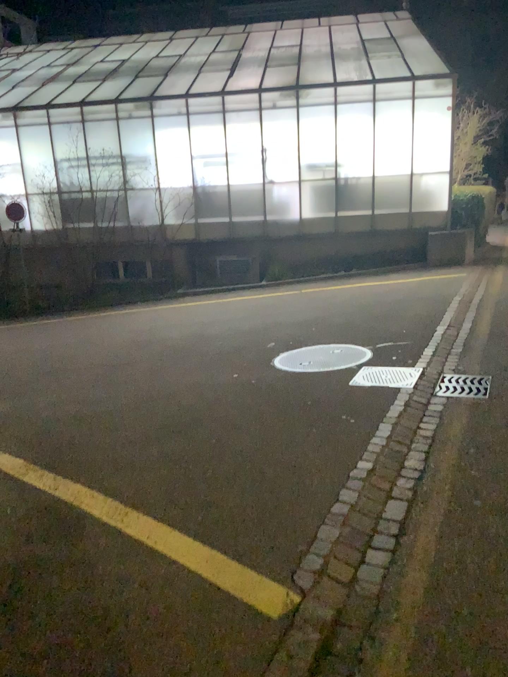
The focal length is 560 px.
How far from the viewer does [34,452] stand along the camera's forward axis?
3.87m

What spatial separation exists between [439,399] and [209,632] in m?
2.73

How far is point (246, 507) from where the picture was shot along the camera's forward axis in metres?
2.82

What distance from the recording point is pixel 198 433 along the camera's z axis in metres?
3.89

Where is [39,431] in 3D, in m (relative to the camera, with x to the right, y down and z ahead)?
(-1.63, 0.76, 4.31)

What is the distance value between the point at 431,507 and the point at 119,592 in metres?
1.51

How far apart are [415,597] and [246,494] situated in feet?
3.44

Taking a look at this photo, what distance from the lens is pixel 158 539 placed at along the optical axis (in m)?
2.61

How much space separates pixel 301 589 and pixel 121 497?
4.11 feet

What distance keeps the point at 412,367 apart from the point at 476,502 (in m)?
2.21

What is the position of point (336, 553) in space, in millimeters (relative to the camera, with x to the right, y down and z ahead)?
(360, 959, 2441)

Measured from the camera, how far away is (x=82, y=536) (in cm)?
269

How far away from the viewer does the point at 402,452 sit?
132 inches

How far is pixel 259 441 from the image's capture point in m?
3.63

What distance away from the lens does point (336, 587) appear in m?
2.24

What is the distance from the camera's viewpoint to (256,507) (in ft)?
9.23

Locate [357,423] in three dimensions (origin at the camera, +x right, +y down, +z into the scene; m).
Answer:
(0.70, 0.62, 3.79)
